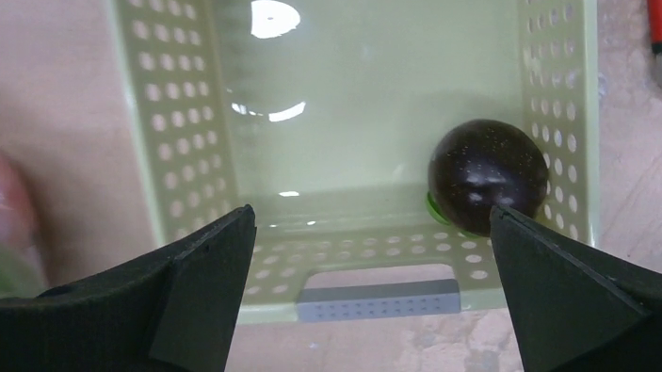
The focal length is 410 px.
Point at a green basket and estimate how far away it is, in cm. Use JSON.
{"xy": [324, 38], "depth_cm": 25.5}
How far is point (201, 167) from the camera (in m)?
0.23
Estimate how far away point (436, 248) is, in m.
0.23
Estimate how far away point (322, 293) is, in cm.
20.2
